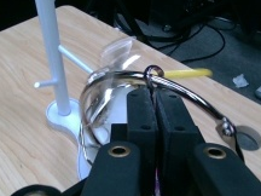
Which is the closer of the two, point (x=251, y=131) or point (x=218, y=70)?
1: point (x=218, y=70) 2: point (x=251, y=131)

2

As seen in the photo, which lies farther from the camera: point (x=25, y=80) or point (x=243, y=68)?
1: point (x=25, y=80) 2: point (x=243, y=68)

2

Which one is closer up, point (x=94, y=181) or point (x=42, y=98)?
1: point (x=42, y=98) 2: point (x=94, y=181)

2

